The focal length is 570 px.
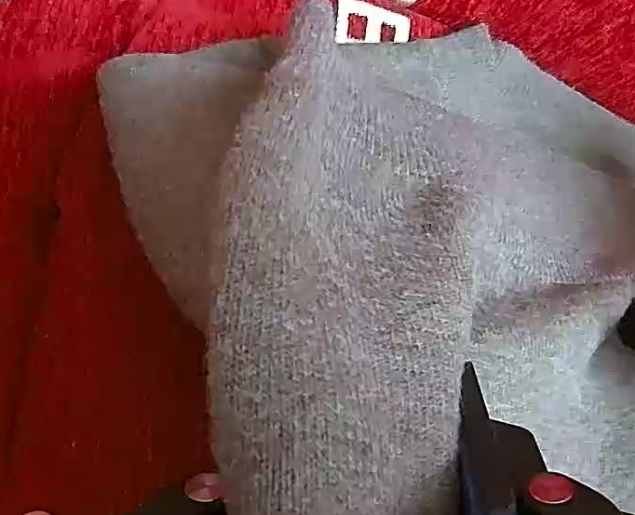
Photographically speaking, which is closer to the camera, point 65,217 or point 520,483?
point 520,483

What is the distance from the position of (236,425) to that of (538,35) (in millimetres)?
227

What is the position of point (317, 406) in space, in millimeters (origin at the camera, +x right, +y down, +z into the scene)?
(0, 24, 92)

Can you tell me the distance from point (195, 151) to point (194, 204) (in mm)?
16

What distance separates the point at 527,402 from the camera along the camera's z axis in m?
0.16

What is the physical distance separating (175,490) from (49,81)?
161 millimetres

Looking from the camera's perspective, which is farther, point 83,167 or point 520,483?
point 83,167

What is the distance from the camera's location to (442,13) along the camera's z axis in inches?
9.42

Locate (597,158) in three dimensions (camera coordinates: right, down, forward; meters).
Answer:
(0.135, -0.048, 0.255)

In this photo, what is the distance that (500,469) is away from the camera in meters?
0.09

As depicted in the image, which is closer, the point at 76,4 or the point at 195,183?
the point at 195,183

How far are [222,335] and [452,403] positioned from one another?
43mm

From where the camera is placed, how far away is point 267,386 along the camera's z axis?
93 mm

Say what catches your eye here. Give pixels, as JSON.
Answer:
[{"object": "small grey knitted garment", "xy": [376, 191]}]

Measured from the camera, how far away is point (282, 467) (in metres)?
0.09

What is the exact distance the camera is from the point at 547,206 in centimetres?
21.0

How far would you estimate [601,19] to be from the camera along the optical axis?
0.22 metres

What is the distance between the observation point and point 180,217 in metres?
0.15
